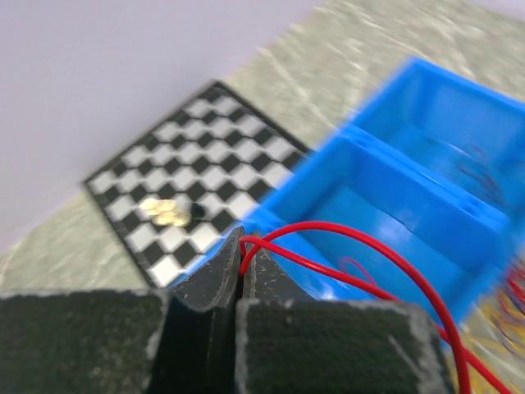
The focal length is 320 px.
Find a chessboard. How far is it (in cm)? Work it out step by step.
Pixel: (216, 155)
Endpoints: (120, 239), (271, 121)
Span in the image = sqrt((271 - 120)^2 + (239 - 121)^2) = 192 px
Actual span ≈ 31.0 cm
Distance from the camera = focal length * actual span / span in the image = 320 * 31.0 / 192 = 51.7 cm
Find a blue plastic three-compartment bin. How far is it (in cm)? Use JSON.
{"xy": [422, 172], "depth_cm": 35.2}
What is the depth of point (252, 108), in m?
0.569
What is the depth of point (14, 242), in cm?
55.7
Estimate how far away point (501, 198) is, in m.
0.430
